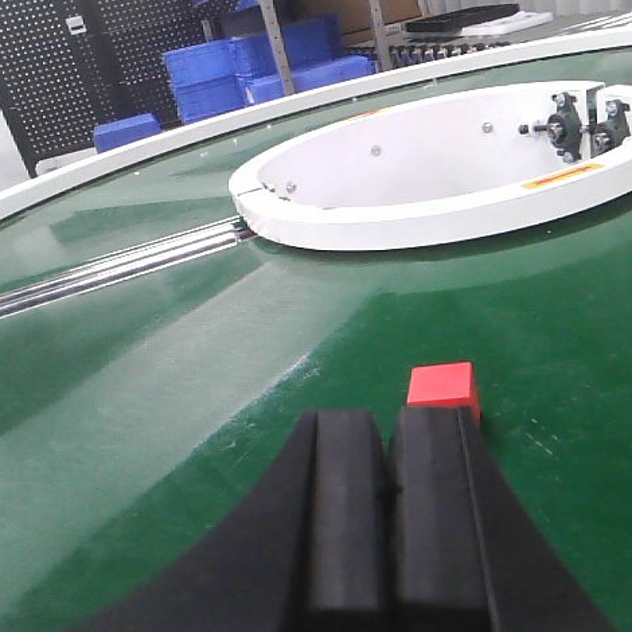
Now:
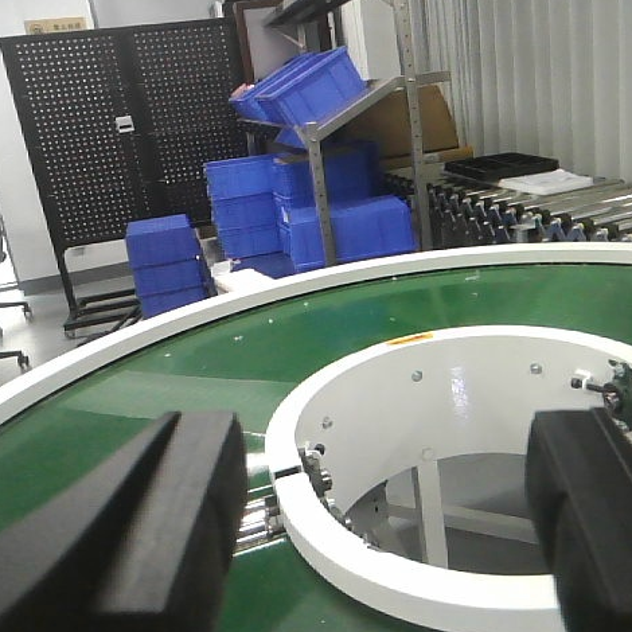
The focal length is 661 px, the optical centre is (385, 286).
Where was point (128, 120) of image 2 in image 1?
[79, 20]
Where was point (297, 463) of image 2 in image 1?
[260, 187]
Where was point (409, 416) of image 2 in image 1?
[372, 190]
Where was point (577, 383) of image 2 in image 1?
[524, 129]
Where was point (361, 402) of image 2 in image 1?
[323, 174]
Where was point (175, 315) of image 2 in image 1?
[141, 143]
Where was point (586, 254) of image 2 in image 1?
[538, 50]
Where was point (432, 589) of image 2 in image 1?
[377, 216]
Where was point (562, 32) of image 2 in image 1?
out of view
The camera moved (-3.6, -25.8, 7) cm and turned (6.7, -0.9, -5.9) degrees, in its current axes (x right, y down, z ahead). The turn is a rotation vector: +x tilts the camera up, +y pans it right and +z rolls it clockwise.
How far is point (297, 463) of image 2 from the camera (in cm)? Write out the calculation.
Same point in image 1: (260, 187)
Lens distortion: small
With the camera's turn undone = (260, 187) rotated by (-6.7, 0.9, 5.9) degrees = (279, 253)
Parallax in y = 253 − 463 = -210 px
Pixels from centre = 253 − 286 = -33 px
Depth = (focal length × move down − pixels from centre × move ahead) ÷ parallax = (661 × (-25.8) − (-33) × 7) ÷ (-210) = (-17053.8 − (-231)) ÷ (-210) = -16822.8 ÷ (-210) = 80.1 cm
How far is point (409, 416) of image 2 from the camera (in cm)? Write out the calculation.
Same point in image 1: (372, 190)
Lens distortion: small
With the camera's turn undone = (372, 190) rotated by (-6.7, 0.9, 5.9) degrees = (388, 268)
Parallax in y = 268 − 416 = -148 px
Pixels from centre = 268 − 286 = -18 px
Depth = (focal length × move down − pixels from centre × move ahead) ÷ parallax = (661 × (-25.8) − (-18) × 7) ÷ (-148) = (-17053.8 − (-126)) ÷ (-148) = -16927.8 ÷ (-148) = 114.4 cm
